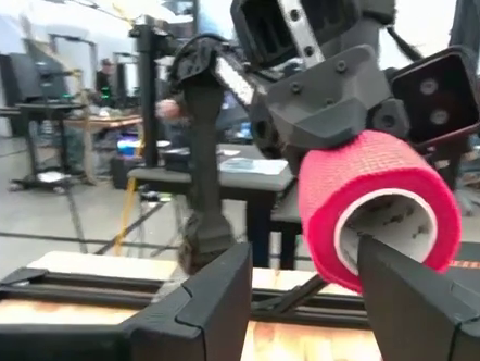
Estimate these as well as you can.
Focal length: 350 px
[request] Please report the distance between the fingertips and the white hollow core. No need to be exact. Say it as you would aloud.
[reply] Thirty-one millimetres
